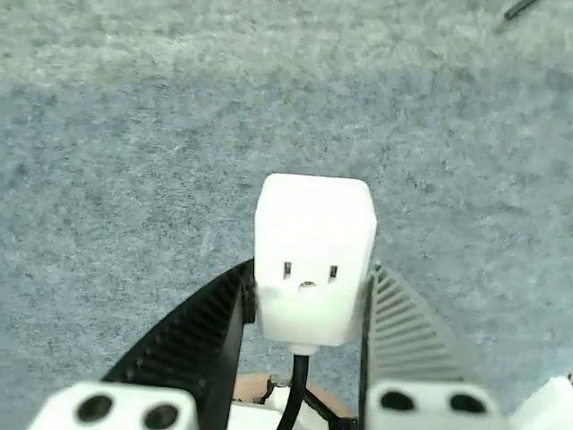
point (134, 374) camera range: 0.082 metres.
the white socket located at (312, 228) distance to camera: 0.102 metres.
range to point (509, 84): 0.168 metres.
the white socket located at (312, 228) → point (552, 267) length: 0.175 metres.
